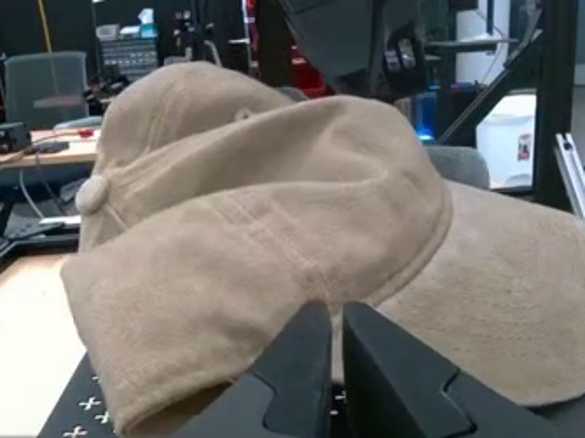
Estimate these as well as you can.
Input: Tell me the distance from the viewpoint to the spot at pixel column 350, row 234. A rough figure will do.
Output: 16 cm
Input: Which sits further from the lens, the spot at pixel column 297, row 276 or the spot at pixel column 547, row 417?
Output: the spot at pixel column 547, row 417
Input: Say the depth of the tan hat at column 318, row 245. A rough figure will do.
Output: 15 cm
Input: Which of these two is further from the camera: the spot at pixel column 53, row 47, the spot at pixel column 275, row 147?
Output: the spot at pixel column 53, row 47
